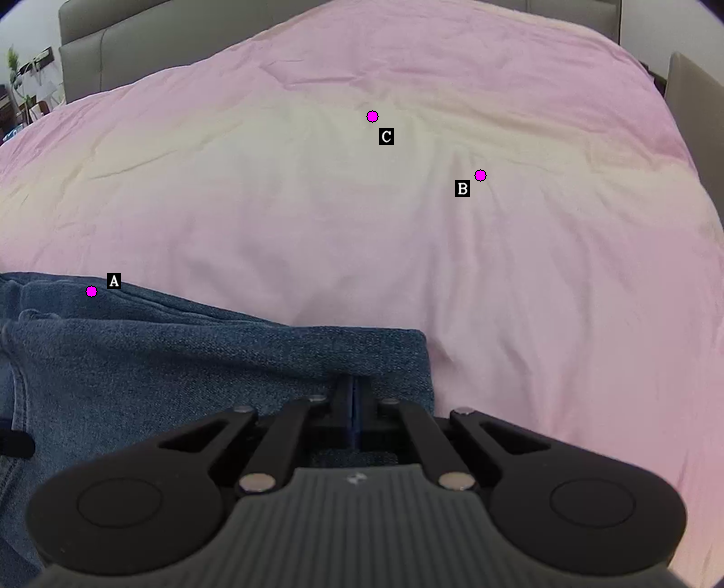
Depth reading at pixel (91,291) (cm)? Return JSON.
{"answer_cm": 15.4}
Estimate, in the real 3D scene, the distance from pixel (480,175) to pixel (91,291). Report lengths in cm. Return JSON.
{"answer_cm": 29.9}
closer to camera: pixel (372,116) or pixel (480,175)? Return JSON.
{"answer": "pixel (480,175)"}
